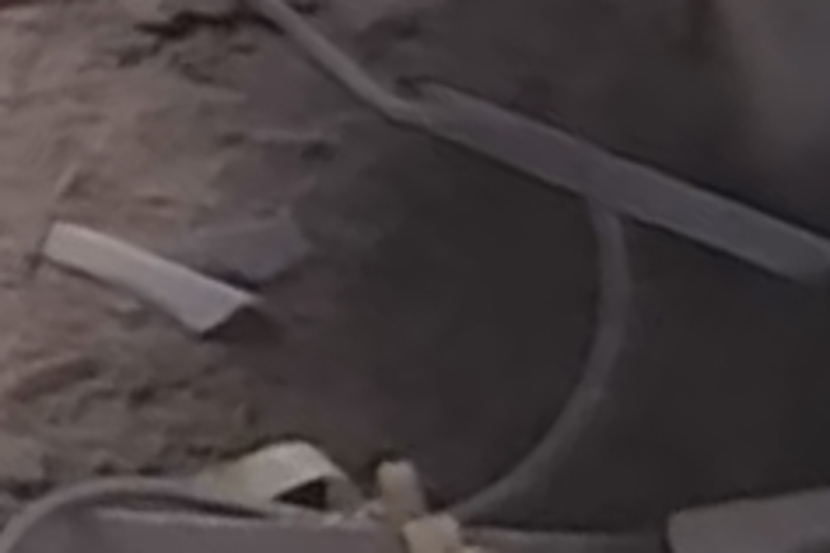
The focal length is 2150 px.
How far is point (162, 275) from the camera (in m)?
0.69
